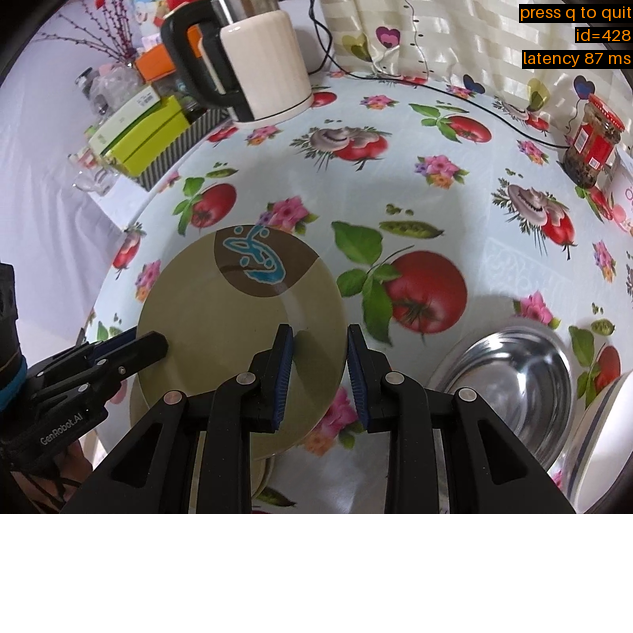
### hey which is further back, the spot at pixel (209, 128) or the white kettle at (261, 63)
It's the spot at pixel (209, 128).

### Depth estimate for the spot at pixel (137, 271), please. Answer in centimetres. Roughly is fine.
The depth is 25 centimetres.

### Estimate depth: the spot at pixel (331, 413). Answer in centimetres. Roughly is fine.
Roughly 15 centimetres.

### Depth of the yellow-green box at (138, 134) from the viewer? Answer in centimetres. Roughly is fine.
Depth: 29 centimetres.

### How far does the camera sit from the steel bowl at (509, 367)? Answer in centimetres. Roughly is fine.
The steel bowl at (509, 367) sits about 13 centimetres away.

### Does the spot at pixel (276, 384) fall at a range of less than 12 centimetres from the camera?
yes

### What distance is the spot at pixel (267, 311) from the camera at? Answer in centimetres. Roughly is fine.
Somewhere near 14 centimetres.

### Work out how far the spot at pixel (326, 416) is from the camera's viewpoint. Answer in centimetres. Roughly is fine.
The spot at pixel (326, 416) sits about 15 centimetres away.

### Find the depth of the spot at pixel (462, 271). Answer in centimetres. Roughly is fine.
17 centimetres.

